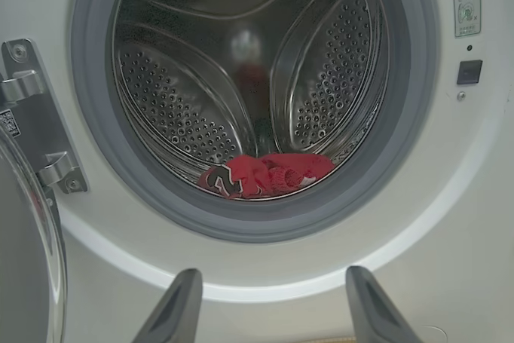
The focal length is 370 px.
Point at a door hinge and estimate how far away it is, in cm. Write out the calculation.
Location: (21, 98)
Edge pixels: (1, 50), (51, 185)
Size in pixels = √((51 − 1)² + (185 − 50)²) = 144 px
True size ≈ 11.1 cm
Depth = focal length × true size / size in pixels = 370 × 11.1 / 144 = 28.5 cm
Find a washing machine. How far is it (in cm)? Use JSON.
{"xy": [71, 75], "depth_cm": 30.1}
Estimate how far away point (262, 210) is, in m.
0.41
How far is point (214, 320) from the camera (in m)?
0.43
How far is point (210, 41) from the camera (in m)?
0.59
